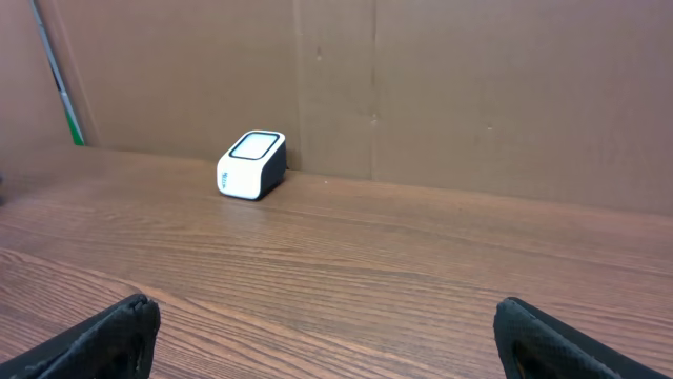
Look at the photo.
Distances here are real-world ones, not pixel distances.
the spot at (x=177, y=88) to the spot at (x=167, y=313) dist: 55.8 centimeters
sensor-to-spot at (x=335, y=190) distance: 61.8 centimeters
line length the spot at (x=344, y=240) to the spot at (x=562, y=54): 40.2 centimeters
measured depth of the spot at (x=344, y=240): 46.9 centimeters
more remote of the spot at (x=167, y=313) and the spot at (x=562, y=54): the spot at (x=562, y=54)
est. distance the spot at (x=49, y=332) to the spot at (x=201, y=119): 51.9 centimeters
